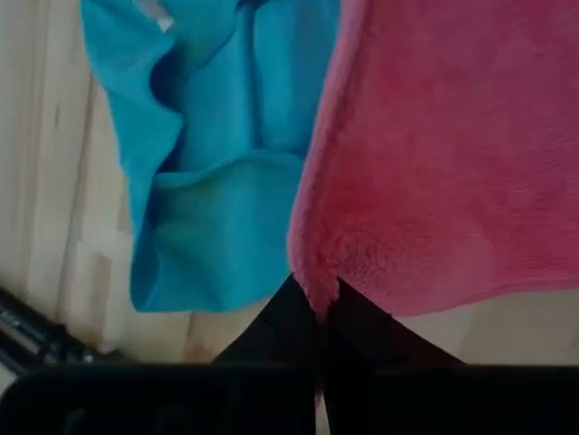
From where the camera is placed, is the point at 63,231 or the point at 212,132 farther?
the point at 63,231

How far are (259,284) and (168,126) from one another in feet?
0.42

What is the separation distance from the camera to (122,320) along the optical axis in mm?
346

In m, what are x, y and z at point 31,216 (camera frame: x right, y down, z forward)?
(-0.257, -0.001, 0.381)

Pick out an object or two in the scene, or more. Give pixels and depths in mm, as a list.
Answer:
- pink towel (313, 280): 94 mm

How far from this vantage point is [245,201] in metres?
0.25

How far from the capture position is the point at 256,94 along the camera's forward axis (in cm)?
24.2

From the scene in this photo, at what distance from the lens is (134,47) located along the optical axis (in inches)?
10.56

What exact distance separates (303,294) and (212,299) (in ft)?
0.68

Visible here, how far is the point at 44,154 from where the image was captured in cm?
35.8

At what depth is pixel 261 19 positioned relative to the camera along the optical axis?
0.22 m

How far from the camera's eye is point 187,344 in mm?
317

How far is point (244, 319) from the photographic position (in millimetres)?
289

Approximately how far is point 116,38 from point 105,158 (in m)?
0.10

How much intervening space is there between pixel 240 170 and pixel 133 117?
0.10 metres

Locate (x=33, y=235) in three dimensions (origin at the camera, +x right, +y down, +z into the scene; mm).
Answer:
(-259, 18, 384)

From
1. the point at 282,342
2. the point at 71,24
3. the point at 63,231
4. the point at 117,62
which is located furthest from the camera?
the point at 63,231
